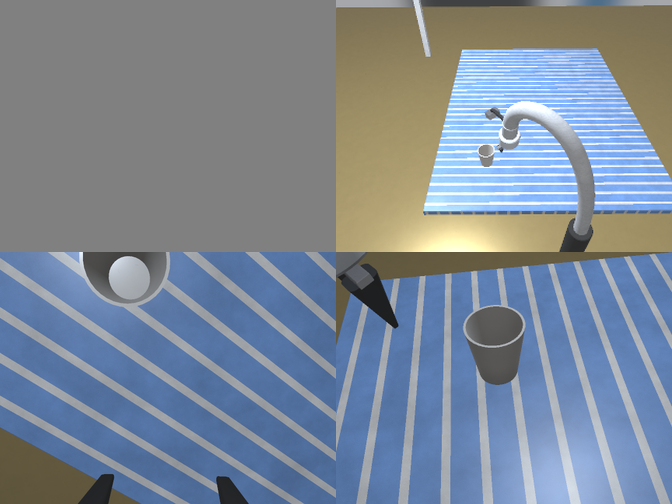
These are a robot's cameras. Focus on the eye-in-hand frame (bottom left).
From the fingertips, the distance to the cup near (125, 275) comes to 23.9 cm.
